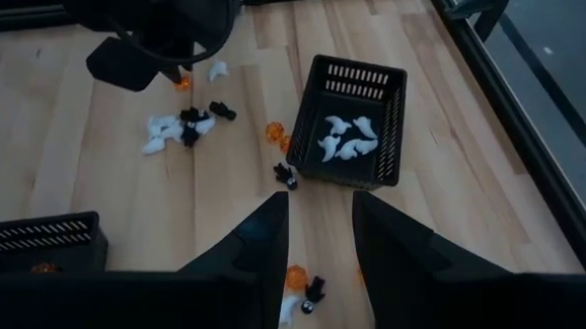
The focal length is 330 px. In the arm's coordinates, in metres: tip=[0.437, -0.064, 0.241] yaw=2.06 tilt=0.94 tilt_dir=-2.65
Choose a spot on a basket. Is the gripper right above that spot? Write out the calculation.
Basket: at (355, 89)
Going straight down, the gripper lands at: (300, 306)
Offset right in the image ≈ 0.075 m
Offset up in the image ≈ 0.254 m
Image right, in the arm's axes = (cos(yaw), sin(yaw)) = (cos(2.06), sin(2.06)) = (-0.470, 0.883)
Image up, in the arm's axes = (-sin(yaw), cos(yaw)) = (-0.883, -0.470)
Move = offset right * image right + offset up * image up = 0.075 * (-0.470, 0.883) + 0.254 * (-0.883, -0.470) = (-0.260, -0.053) m
New position = tip + move = (0.437, -0.064) + (-0.260, -0.053) = (0.177, -0.117) m
Length of the move = sqrt((-0.260)^2 + (-0.053)^2) = 0.265 m
Lined up (within 0.02 m)? 0.265 >= 0.02, so no
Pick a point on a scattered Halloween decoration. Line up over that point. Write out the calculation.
Scattered Halloween decoration: at (285, 177)
Going straight down, the gripper lands at: (300, 306)
Offset right in the image ≈ -0.015 m
Offset up in the image ≈ 0.132 m
Image right, in the arm's axes = (cos(yaw), sin(yaw)) = (cos(2.06), sin(2.06)) = (-0.470, 0.883)
Image up, in the arm's axes = (-sin(yaw), cos(yaw)) = (-0.883, -0.470)
Move = offset right * image right + offset up * image up = -0.015 * (-0.470, 0.883) + 0.132 * (-0.883, -0.470) = (-0.110, -0.075) m
New position = tip + move = (0.437, -0.064) + (-0.110, -0.075) = (0.327, -0.139) m
Length of the move = sqrt((-0.110)^2 + (-0.075)^2) = 0.133 m
Lined up before moving (within 0.02 m)? 0.133 >= 0.02, so no
